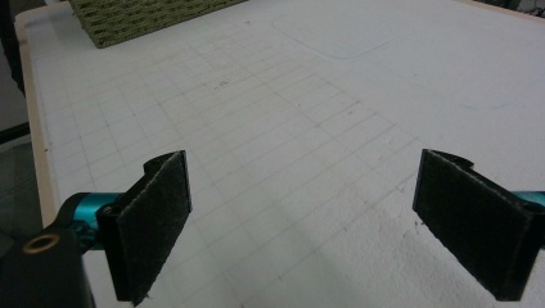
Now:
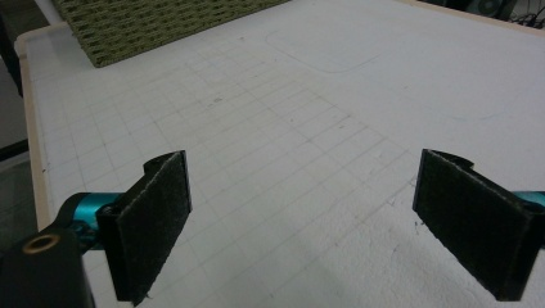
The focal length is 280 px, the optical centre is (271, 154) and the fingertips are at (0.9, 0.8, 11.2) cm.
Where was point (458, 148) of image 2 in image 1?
[468, 136]
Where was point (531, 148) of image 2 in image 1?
[542, 138]
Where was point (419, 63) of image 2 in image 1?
[429, 51]
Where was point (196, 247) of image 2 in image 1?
[202, 228]
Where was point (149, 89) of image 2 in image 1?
[153, 70]
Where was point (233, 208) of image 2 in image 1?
[240, 191]
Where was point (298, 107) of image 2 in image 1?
[306, 92]
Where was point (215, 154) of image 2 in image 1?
[221, 136]
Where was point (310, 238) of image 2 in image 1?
[318, 222]
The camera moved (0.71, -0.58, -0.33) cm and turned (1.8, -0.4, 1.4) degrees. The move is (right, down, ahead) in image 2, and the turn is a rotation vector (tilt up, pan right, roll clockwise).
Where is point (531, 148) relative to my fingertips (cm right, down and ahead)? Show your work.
Match in image 1: (542, 138)
Lens distortion: small
Corrected for the turn = (542, 138) rotated by (-1.8, 0.4, -1.4) degrees = (545, 140)
Disparity in x = 545 - 531 = 14 px
Pixels from centre = 545 - 271 = 274 px
Depth = (focal length * move right - pixels from centre * move ahead) / disparity = (280 * 0.71 - 274 * (-0.33)) / 14 = (198.8 - (-90.42)) / 14 = 289.22 / 14 = 20.7 cm
Right of the camera ≈ 19.4 cm
Down from the camera ≈ -0.5 cm
Offset = (right, down, depth) - fingertips = (19.4, -0.5, 20.7) - (0.9, 0.8, 11.2) = (18.5, -1.3, 9.5) cm
Would closing now pinch that exact spot? no
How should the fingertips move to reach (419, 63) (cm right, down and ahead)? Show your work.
Match in image 1: (429, 51)
Lens distortion: small
Corrected for the turn = (429, 51) rotated by (-1.8, 0.4, -1.4) degrees = (427, 57)
Disparity in x = 427 - 419 = 8 px, too small to triangulate
Depth ≈ 29.6 cm
Right of the camera ≈ 15.8 cm
Down from the camera ≈ -9.8 cm
Offset = (right, down, depth) - fingertips = (15.8, -9.8, 29.6) - (0.9, 0.8, 11.2) = (14.9, -10.6, 18.4) cm
Would closing now pinch that exact spot? no
